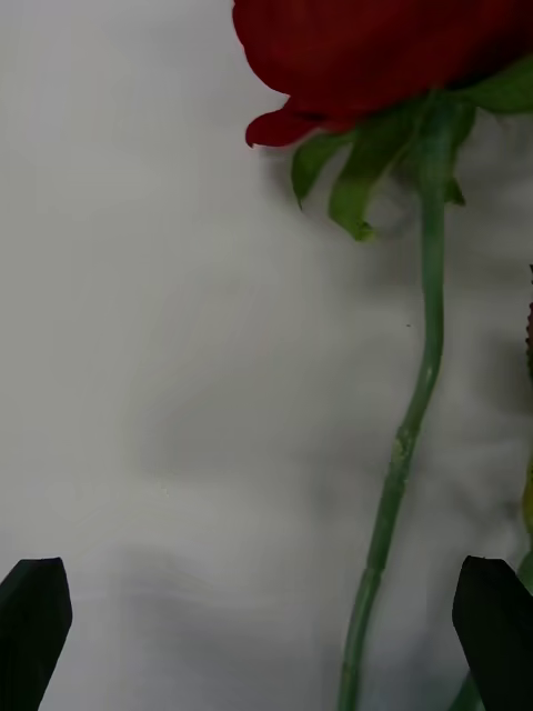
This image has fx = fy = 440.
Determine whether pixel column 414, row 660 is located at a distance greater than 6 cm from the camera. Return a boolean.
True
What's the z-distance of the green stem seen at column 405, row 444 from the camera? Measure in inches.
5.1 in
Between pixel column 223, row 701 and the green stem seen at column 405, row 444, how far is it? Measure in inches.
4.0 in
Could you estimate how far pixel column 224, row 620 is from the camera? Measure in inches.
5.4 in
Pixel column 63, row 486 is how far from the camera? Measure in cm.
14.0 cm
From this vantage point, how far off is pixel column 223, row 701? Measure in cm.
13.9 cm
